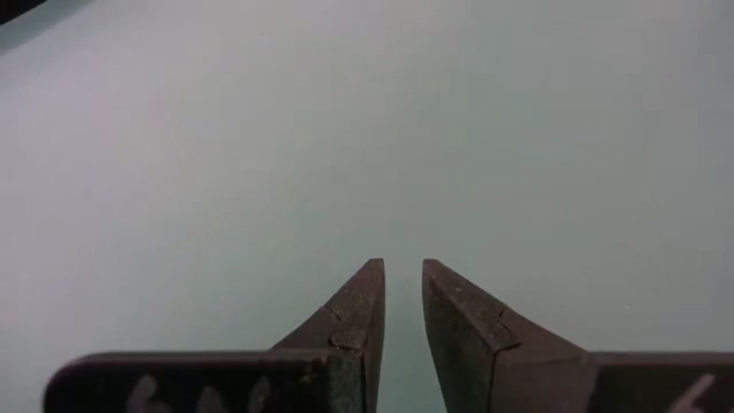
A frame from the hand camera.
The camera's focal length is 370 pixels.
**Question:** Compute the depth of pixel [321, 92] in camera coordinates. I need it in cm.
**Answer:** About 16.6 cm.

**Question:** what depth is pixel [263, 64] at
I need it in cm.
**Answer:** About 17.5 cm from the camera.

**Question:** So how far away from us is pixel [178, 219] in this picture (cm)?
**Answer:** Roughly 13.9 cm from the viewpoint.

